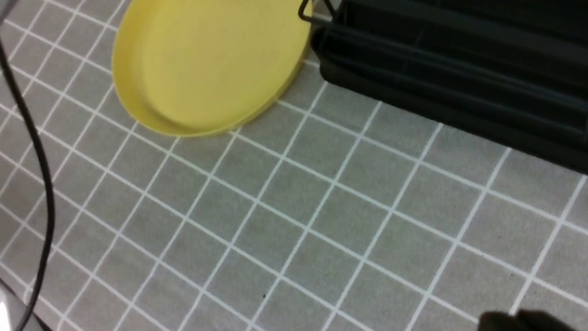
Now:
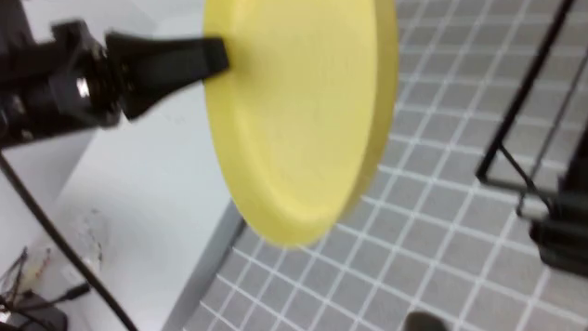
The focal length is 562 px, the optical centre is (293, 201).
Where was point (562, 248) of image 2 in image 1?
[341, 58]
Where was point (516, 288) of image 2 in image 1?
[295, 102]
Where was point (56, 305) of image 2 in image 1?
out of view
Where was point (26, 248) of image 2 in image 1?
out of view
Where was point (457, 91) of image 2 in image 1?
out of view
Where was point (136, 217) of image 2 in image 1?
out of view
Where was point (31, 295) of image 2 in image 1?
out of view
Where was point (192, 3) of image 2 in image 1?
out of view
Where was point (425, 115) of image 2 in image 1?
out of view
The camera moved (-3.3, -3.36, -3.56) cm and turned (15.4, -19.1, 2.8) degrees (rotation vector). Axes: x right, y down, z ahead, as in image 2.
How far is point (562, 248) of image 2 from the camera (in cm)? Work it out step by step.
Match in image 1: (341, 58)
Lens distortion: small
With the camera's turn undone = (341, 58) rotated by (-15.4, 19.1, -2.8) degrees = (535, 201)
Parallax in y = 201 - 248 = -47 px
Pixels from centre = 201 - 201 = 0 px
Depth = (focal length * move down - pixels from centre * move ahead) / parallax = (562 * (-3.36) - 0 * (-3.56)) / (-47) = (-1888.32 - 0) / (-47) = -1888.32 / (-47) = 40.2 cm
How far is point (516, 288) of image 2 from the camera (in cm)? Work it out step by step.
Match in image 1: (295, 102)
Lens distortion: small
With the camera's turn undone = (295, 102) rotated by (-15.4, 19.1, -2.8) degrees = (488, 250)
Parallax in y = 250 - 288 = -38 px
Pixels from centre = 250 - 201 = 49 px
Depth = (focal length * move down - pixels from centre * move ahead) / parallax = (562 * (-3.36) - 49 * (-3.56)) / (-38) = (-1888.32 - (-174.44)) / (-38) = -1713.88 / (-38) = 45.1 cm
